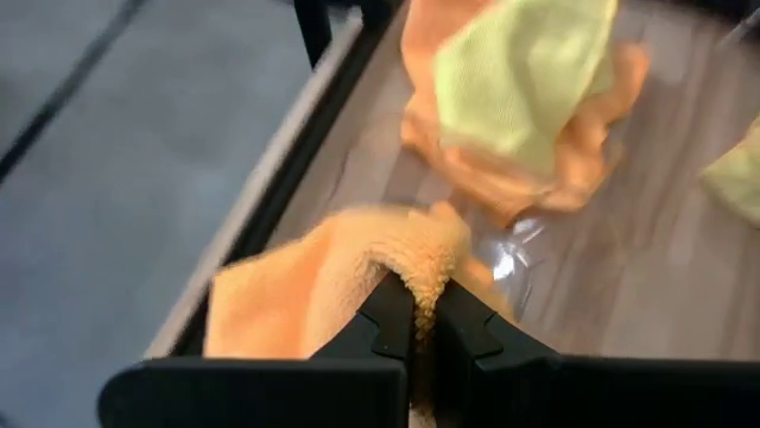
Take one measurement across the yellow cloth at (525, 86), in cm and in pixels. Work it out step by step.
Actual size ≈ 14.1 cm
Opposite edges: (435, 82), (606, 90)
Apparent size = √((606 − 435)² + (90 − 82)²) = 171 px
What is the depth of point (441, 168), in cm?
32.2
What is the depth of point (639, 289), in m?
0.296
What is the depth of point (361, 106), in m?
0.349
